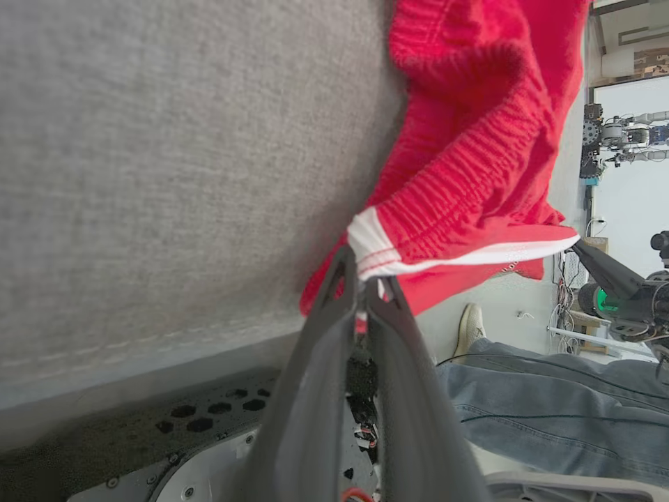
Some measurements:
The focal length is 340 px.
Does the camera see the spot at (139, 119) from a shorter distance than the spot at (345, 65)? yes
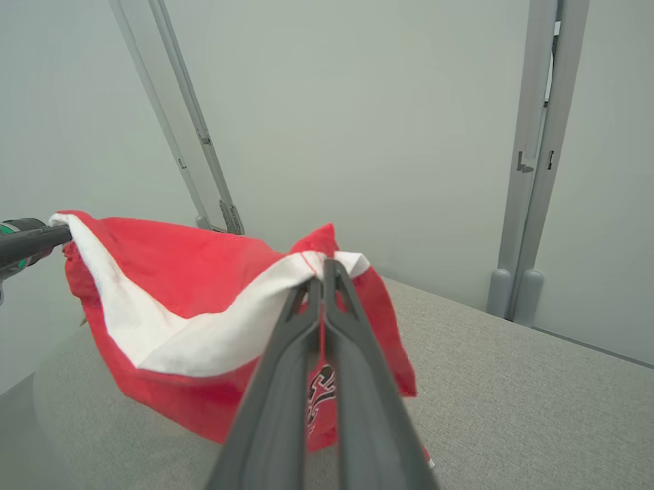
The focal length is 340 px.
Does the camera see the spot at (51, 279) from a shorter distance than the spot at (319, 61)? no
